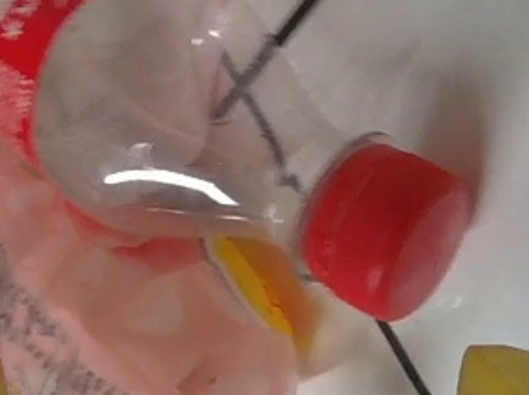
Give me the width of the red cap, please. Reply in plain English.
The red cap measures 2.9 cm across.
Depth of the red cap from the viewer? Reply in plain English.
The red cap appears at a camera distance of 12.6 cm.
